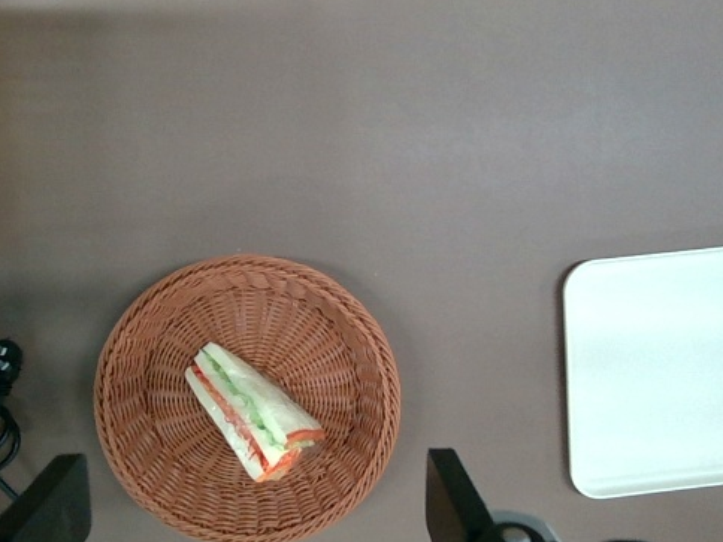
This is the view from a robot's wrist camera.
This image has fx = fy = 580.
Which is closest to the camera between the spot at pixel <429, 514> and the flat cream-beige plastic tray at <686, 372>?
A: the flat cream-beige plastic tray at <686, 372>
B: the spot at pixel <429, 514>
B

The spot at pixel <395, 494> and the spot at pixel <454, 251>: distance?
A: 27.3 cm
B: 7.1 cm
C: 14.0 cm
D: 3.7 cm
A

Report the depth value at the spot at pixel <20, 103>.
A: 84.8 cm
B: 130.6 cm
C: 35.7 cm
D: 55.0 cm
D

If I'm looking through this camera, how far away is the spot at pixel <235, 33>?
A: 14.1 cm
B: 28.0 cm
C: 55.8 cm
C

